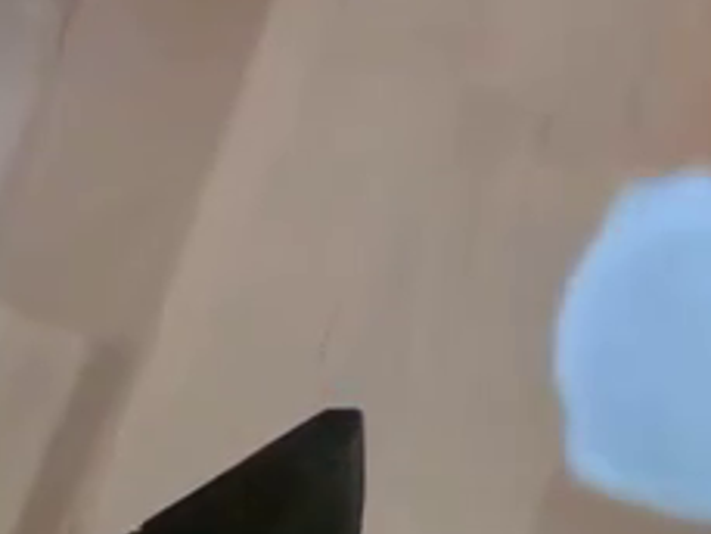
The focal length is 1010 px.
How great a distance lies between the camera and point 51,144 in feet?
0.785

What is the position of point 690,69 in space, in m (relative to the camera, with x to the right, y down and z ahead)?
(0.069, -0.041, 0.201)

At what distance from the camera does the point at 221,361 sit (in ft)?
0.720

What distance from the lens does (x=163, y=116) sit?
9.13 inches

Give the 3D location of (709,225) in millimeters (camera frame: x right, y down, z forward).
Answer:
(71, -9, 196)

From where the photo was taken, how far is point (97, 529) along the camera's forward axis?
222 mm

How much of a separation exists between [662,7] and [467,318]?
0.076 metres

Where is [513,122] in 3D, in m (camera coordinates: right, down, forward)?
(0.034, -0.030, 0.210)

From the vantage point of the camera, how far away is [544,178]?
207mm

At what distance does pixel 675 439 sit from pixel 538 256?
0.046m

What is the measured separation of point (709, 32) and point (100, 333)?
14.6 cm

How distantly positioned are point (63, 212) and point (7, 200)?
15mm

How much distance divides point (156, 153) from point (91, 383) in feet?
0.173

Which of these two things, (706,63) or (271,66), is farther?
(271,66)

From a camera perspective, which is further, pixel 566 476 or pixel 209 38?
pixel 209 38

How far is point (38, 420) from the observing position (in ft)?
0.758

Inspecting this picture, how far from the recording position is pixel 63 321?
0.233 m

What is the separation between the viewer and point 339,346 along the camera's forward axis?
0.213 meters

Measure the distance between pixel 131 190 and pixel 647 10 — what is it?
0.390 ft

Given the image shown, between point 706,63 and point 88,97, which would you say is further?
point 88,97

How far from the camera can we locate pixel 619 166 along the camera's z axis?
0.203m
